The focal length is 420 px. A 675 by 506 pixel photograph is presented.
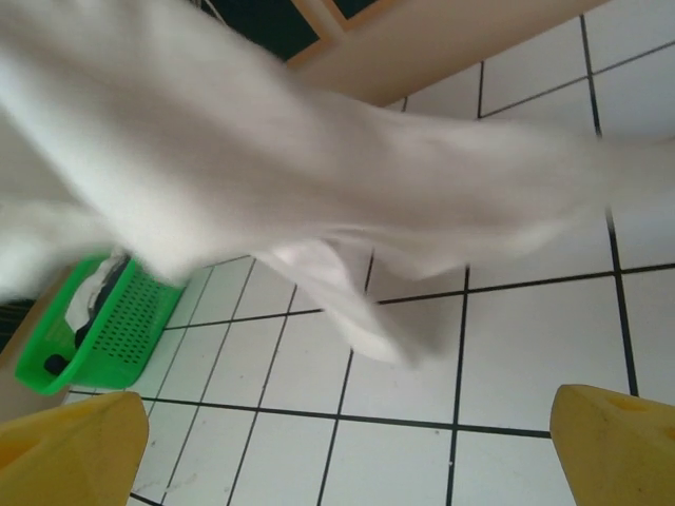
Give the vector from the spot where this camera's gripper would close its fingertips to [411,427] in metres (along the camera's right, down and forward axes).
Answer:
(0.050, 0.083, 0.194)

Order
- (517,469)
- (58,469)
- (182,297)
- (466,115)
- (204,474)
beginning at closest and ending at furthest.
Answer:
(58,469)
(517,469)
(204,474)
(466,115)
(182,297)

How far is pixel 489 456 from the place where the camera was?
24.6cm

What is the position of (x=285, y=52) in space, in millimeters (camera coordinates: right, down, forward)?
(-68, -268, 541)

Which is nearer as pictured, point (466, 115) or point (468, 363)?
point (468, 363)

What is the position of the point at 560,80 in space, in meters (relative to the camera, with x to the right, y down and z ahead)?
(0.204, -0.161, 0.376)

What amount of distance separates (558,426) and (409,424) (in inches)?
8.46

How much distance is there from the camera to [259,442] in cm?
36.8

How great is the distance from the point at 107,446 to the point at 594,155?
1.152ft

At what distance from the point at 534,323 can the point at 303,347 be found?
21.1cm

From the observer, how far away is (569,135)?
336mm

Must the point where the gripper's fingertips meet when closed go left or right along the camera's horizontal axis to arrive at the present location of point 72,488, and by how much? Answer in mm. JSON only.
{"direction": "left", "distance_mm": 47}

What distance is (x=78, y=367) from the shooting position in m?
0.494

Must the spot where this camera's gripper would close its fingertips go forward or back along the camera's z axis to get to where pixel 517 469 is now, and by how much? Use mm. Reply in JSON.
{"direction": "forward", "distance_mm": 141}

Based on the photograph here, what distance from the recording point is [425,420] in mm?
284

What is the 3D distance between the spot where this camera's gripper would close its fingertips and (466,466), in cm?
19.9

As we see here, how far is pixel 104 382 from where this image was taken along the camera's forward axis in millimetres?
541

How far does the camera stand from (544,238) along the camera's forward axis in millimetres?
300

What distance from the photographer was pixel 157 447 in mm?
460

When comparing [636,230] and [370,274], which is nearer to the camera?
[636,230]

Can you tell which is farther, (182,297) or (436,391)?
(182,297)

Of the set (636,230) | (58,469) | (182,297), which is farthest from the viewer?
(182,297)

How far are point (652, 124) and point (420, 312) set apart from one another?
216 millimetres

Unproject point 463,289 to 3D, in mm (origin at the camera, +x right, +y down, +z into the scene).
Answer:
(98, 25, 322)

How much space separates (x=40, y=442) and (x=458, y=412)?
25.2 cm

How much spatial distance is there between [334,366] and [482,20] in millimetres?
393

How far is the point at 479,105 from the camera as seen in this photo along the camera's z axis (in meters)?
0.432
